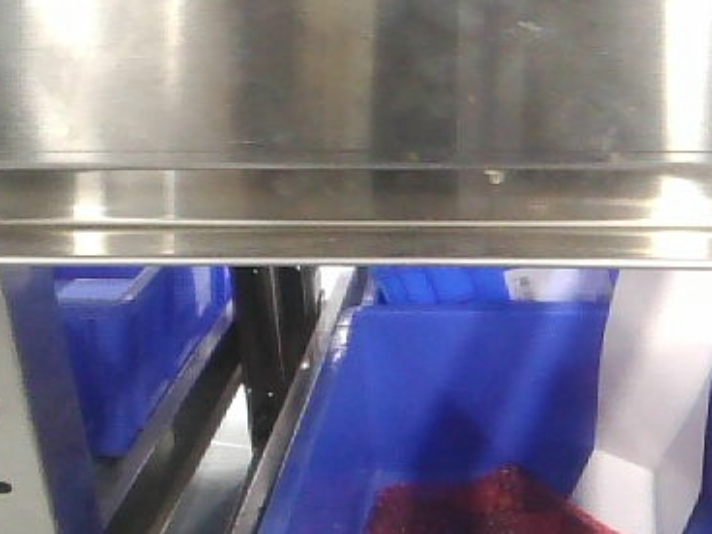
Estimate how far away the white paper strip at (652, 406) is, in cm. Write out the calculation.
True span ≈ 10.7 cm
Edge pixels: (595, 395), (710, 416)
Apparent span = √((710 − 595)² + (416 − 395)²) = 117 px
Focal length ≈ 950 px
Depth = focal length × true span / apparent span = 950 × 10.7 / 117 = 86.9 cm
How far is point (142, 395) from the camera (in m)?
0.969
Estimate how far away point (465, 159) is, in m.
0.275
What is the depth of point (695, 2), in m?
0.259
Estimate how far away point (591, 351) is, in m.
0.879
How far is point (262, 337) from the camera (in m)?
1.270
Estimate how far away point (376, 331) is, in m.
0.894
